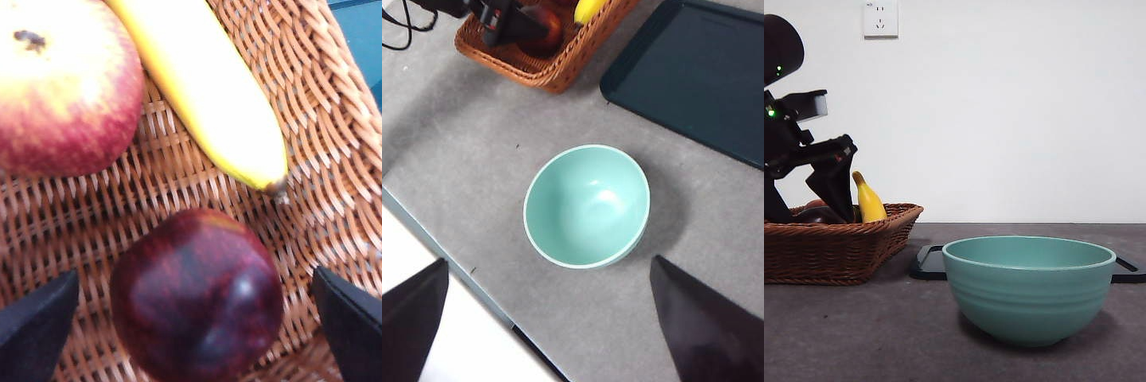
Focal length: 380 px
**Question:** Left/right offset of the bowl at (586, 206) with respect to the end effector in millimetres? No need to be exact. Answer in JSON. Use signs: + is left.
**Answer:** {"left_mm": -39}

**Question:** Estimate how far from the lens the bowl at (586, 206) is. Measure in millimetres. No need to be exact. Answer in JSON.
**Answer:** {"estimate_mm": 402}

